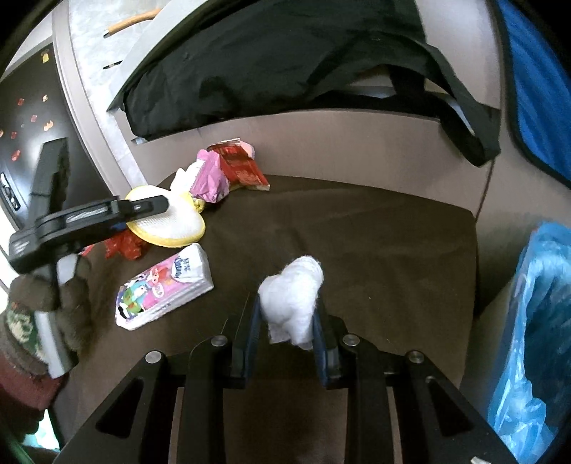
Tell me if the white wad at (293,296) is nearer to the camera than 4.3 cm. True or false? False.
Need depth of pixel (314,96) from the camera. 19.8 cm.
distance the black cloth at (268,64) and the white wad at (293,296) 23.7 cm.
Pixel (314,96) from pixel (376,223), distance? 15.0 cm.
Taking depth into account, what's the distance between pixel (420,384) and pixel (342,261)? 13.4 cm.
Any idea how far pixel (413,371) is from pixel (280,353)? 9.8 cm.
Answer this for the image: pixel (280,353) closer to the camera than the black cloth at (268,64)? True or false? True.
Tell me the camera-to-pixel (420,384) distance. 5.0 cm.
